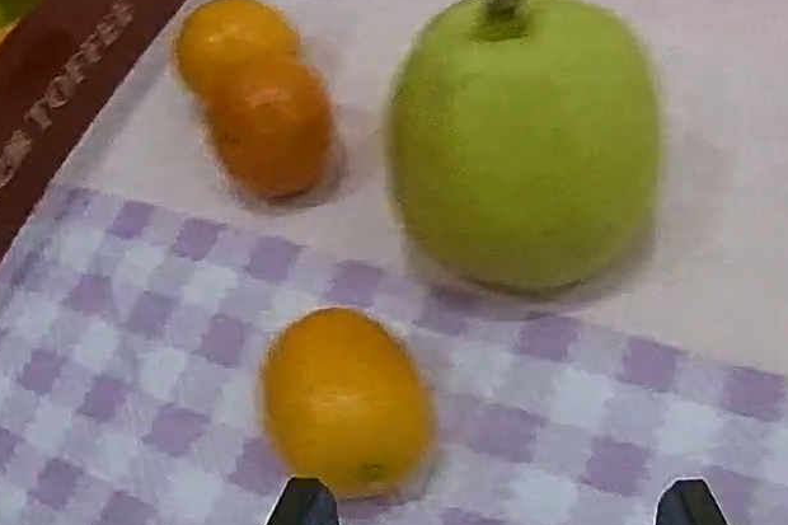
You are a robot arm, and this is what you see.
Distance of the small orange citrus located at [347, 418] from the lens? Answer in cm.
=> The small orange citrus located at [347, 418] sits about 14.6 cm away.
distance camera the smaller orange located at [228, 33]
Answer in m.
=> Its depth is about 0.209 m.
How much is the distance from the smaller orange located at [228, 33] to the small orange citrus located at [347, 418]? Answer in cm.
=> They're about 12.8 cm apart.
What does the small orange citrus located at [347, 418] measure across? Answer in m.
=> Just about 0.033 m.
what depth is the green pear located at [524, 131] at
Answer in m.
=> Roughly 0.150 m.
